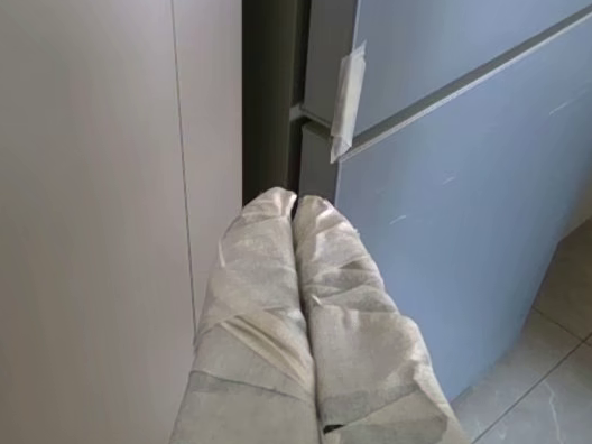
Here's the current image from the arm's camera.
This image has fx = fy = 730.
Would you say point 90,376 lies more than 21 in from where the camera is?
Yes

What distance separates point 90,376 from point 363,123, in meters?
0.347 m

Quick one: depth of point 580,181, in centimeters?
115.0 cm

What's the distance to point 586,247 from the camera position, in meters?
1.714 m

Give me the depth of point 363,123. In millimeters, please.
641 mm

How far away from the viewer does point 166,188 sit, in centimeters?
62.5 cm

